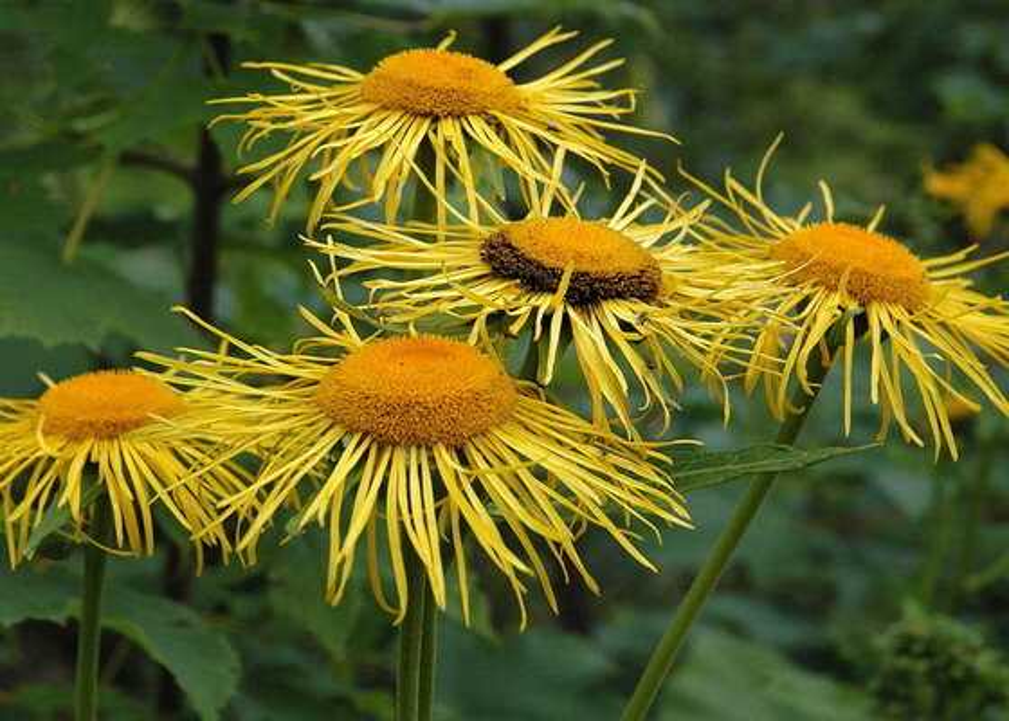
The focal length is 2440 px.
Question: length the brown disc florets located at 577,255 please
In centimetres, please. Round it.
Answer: 3

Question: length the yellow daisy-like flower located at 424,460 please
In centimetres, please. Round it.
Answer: 8

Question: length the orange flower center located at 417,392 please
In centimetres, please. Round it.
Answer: 3

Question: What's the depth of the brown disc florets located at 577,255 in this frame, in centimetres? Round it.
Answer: 36

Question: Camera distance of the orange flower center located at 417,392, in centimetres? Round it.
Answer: 34

